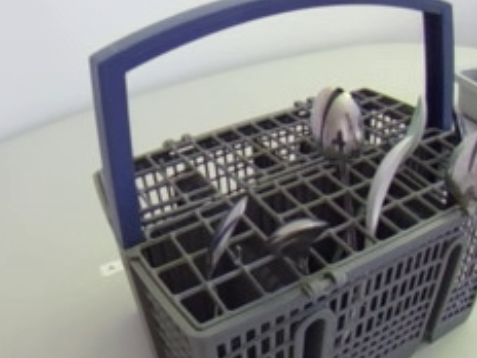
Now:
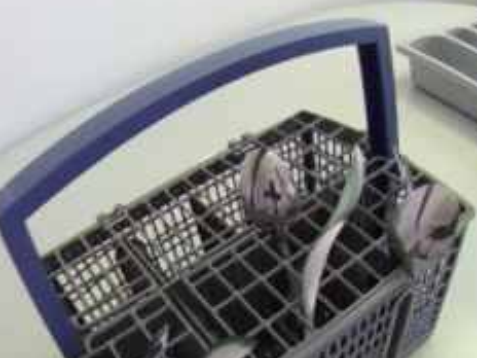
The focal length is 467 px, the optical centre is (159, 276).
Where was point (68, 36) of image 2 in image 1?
[139, 21]
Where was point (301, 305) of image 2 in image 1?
[364, 221]
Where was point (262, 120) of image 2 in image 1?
hidden
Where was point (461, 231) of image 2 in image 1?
out of view
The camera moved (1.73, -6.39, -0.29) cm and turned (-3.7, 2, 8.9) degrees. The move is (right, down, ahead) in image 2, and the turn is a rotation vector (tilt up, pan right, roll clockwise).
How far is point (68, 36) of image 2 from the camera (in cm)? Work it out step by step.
Same point in image 1: (139, 21)
Lens distortion: too large to triangulate
Estimated depth ~ 60.4 cm
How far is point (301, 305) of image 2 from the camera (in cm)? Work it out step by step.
Same point in image 1: (364, 221)
Lens distortion: too large to triangulate
Estimated depth ~ 20.2 cm
